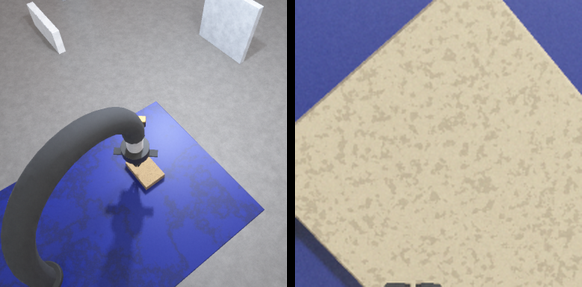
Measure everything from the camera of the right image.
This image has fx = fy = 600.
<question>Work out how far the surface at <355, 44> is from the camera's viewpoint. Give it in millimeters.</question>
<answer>173 mm.</answer>
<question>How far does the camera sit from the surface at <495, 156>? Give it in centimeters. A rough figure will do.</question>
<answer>16 cm.</answer>
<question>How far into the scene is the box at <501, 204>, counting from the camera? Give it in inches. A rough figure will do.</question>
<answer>6 in.</answer>
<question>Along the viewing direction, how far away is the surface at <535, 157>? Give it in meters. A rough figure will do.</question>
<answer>0.16 m.</answer>
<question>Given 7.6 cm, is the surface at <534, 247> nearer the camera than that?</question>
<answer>No.</answer>
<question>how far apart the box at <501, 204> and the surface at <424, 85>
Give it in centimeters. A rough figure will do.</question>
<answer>4 cm.</answer>
